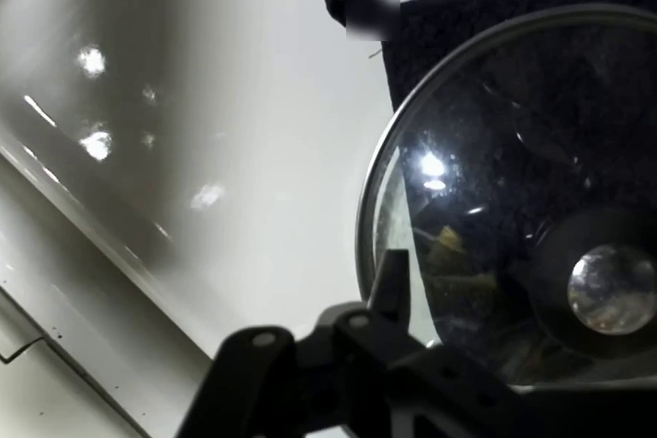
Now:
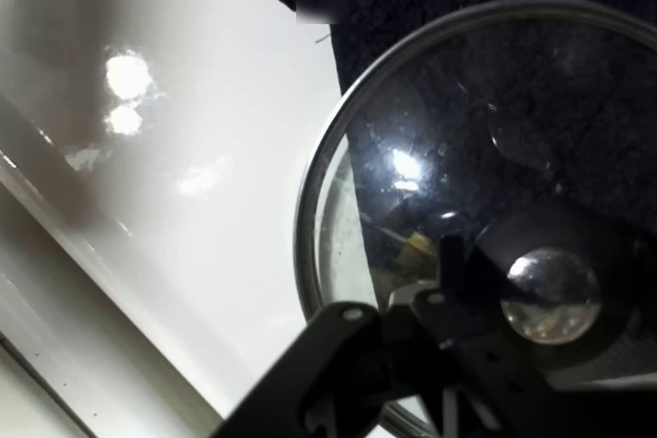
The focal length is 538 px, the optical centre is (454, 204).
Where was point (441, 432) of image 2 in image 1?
on the gripper
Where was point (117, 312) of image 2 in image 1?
[190, 343]
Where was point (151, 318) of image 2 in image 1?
hidden
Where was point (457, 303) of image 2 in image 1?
on the gripper
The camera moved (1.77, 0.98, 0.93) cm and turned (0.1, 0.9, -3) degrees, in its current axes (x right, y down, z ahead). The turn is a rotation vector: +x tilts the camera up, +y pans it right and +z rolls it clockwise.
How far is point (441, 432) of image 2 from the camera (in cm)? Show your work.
In image 1: it moves with the camera, so can't triangulate
Depth ≈ 11.0 cm
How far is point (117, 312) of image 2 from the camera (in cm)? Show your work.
In image 1: (190, 343)
Lens distortion: small
Corrected for the turn = (190, 343) rotated by (-0.1, -0.9, 3) degrees = (172, 331)
Shift in x = 172 − 117 = 55 px
Pixels from centre = 172 − 454 = -282 px
Depth = (focal length × move right − pixels from centre × move ahead) / shift = (538 × 1.77 − (-282) × 0.93) / 55 = (952.26 − (-262.26)) / 55 = 1214.52 / 55 = 22.1 cm
